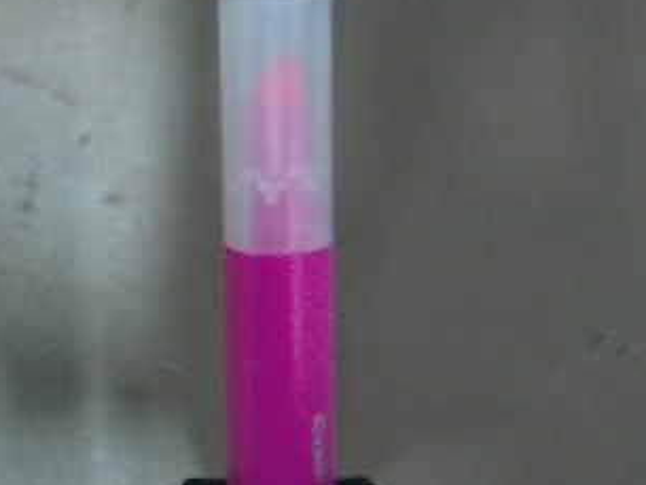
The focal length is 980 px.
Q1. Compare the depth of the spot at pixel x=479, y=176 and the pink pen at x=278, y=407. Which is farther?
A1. The spot at pixel x=479, y=176, I'd say.

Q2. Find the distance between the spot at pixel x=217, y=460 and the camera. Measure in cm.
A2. The spot at pixel x=217, y=460 sits about 17.8 centimeters away.

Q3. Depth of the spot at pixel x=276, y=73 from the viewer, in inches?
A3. It's about 5.6 inches away.

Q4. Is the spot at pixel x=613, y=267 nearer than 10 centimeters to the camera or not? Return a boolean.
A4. False

